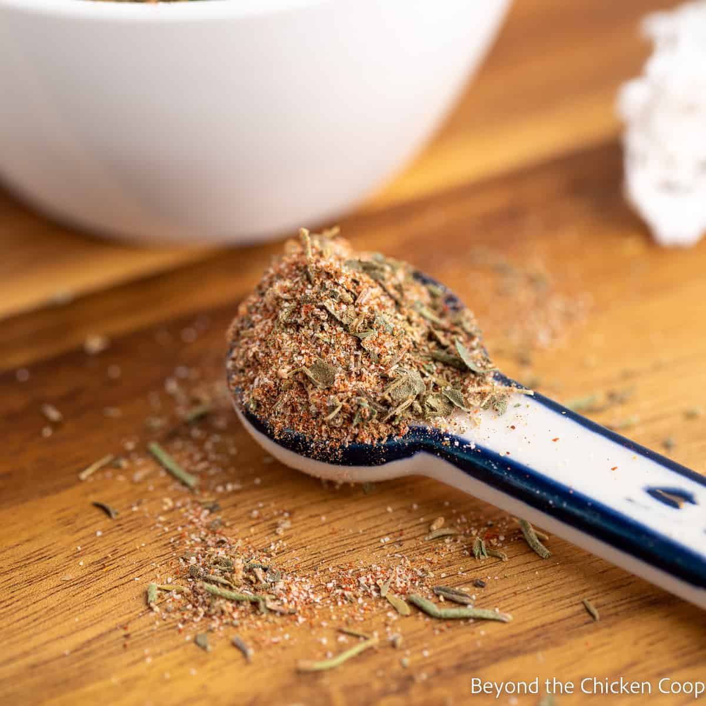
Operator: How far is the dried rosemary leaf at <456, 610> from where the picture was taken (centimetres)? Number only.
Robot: 16.0
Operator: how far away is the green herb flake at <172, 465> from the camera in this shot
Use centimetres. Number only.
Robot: 18.0
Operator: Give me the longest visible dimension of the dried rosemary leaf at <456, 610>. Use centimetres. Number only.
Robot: 1.2
